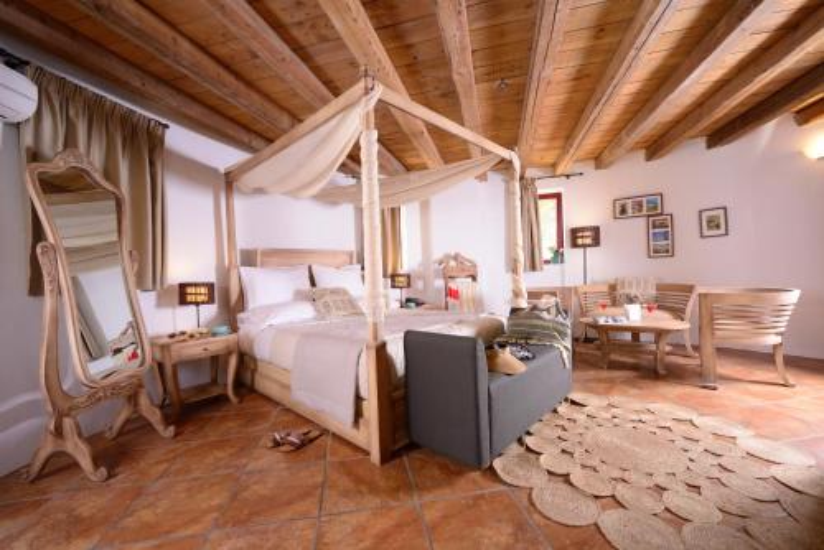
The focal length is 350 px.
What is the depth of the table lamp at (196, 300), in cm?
279.1
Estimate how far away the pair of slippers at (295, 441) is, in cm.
216.6
